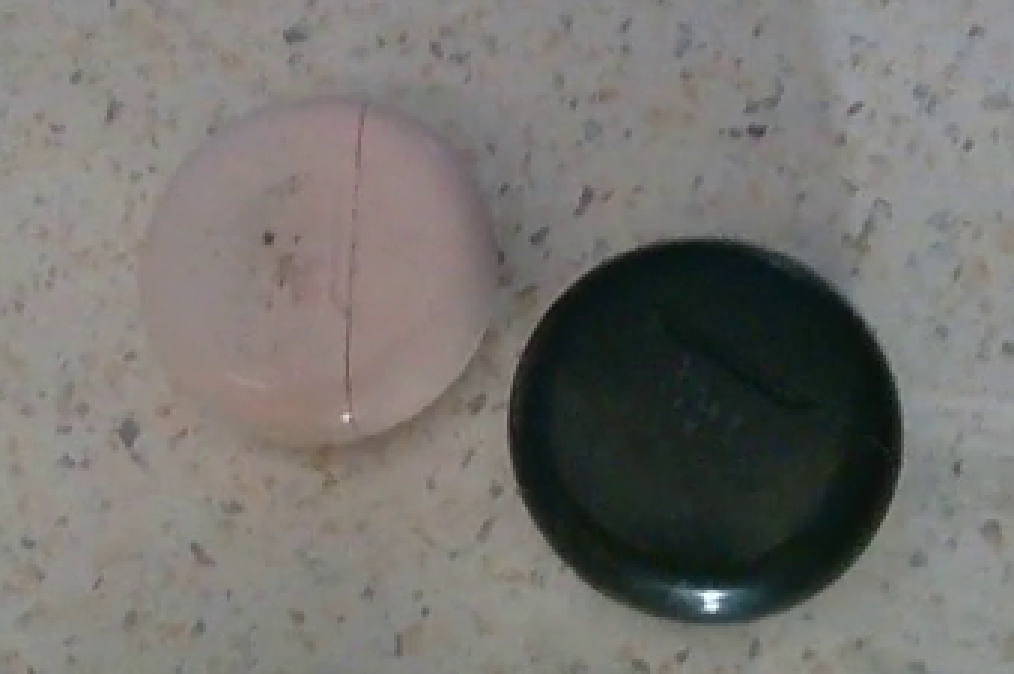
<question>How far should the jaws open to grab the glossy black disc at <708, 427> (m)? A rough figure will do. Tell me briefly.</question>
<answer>Roughly 0.05 m.</answer>
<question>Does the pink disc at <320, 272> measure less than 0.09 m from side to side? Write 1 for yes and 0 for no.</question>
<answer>1</answer>
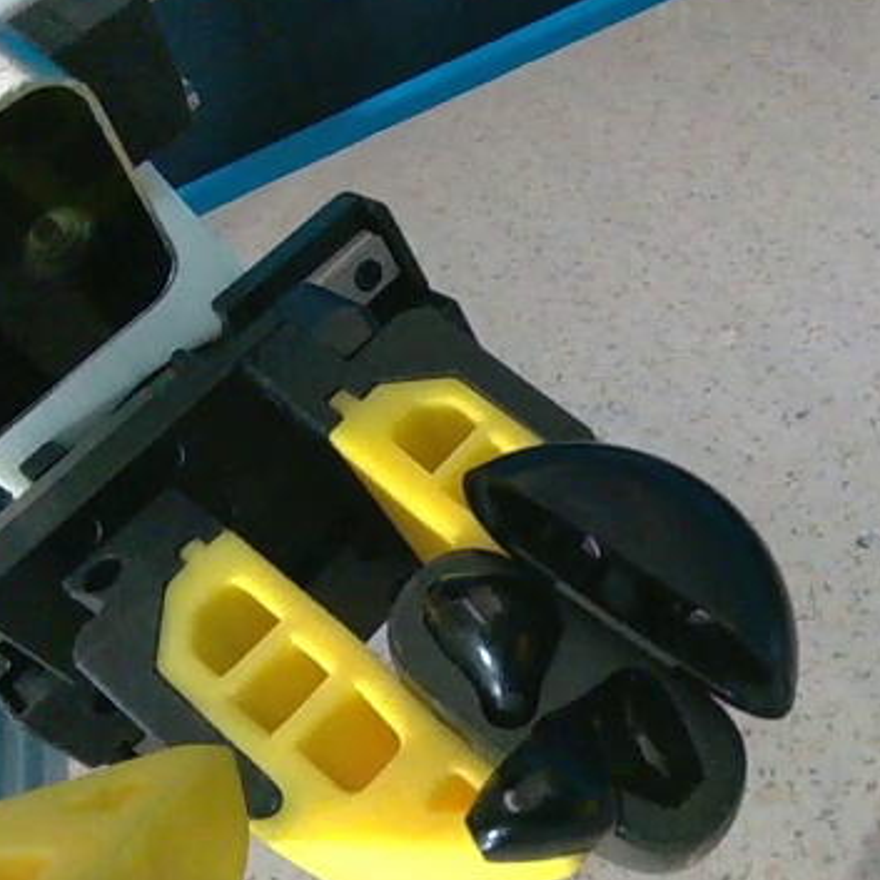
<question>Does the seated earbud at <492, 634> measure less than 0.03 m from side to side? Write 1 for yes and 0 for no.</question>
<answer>1</answer>
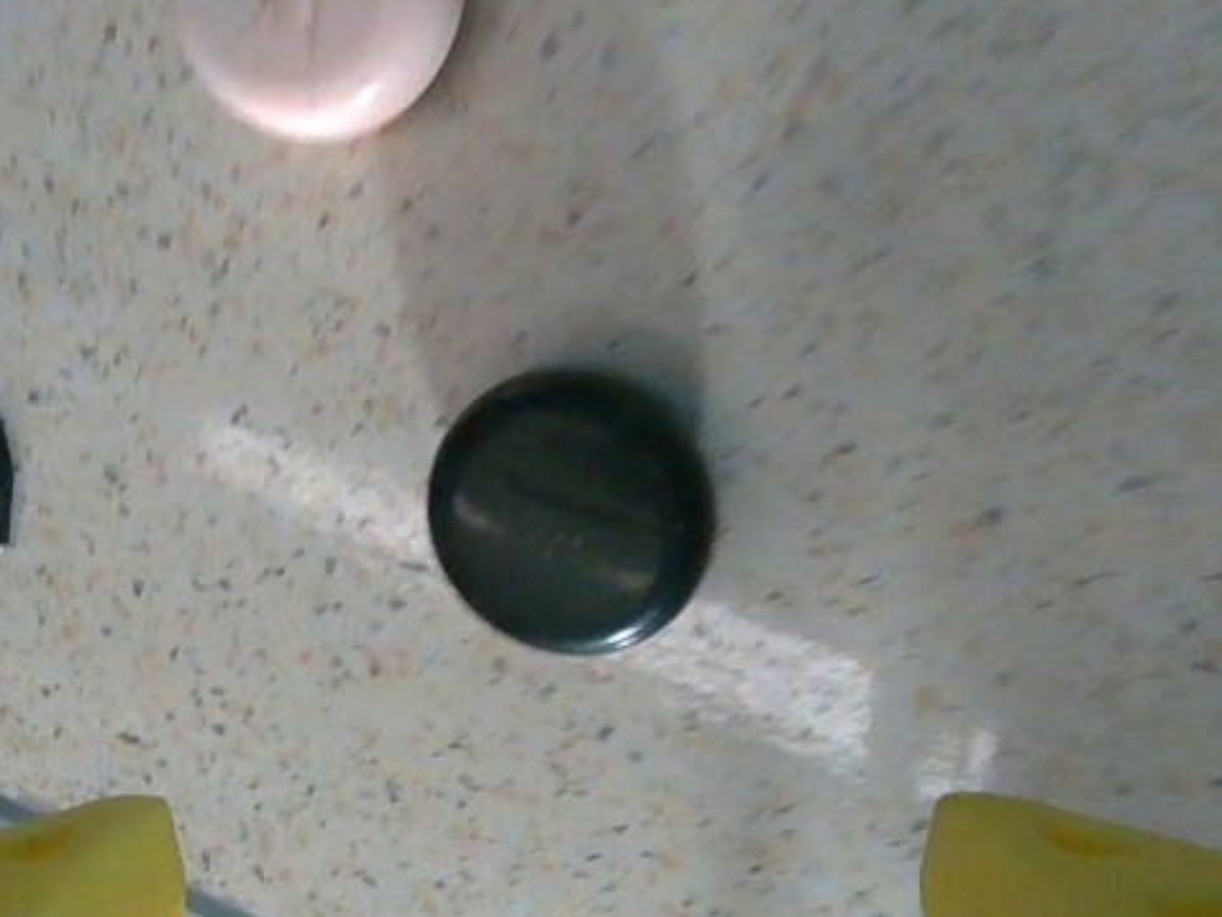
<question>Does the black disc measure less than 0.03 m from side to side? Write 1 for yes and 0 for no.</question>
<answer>0</answer>
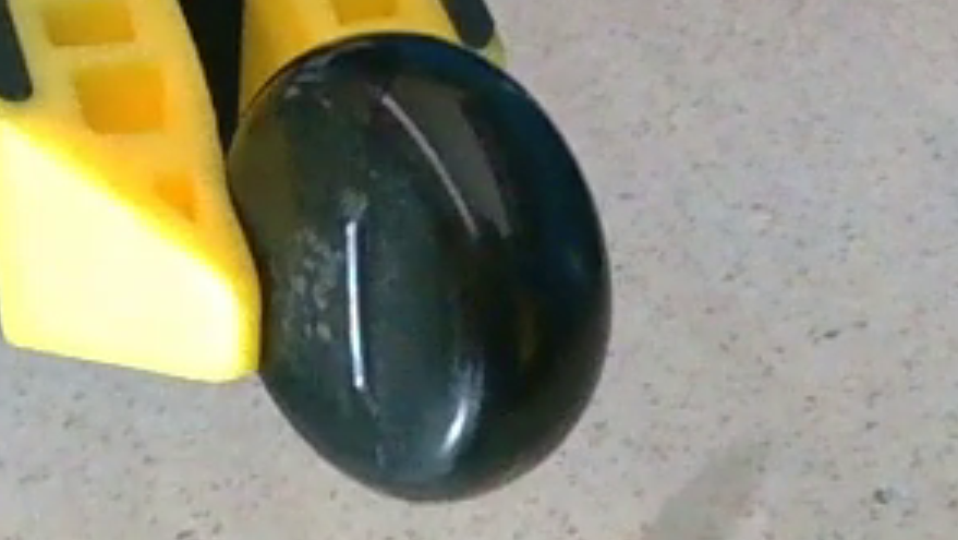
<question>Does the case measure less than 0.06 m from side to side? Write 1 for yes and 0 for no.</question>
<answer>1</answer>
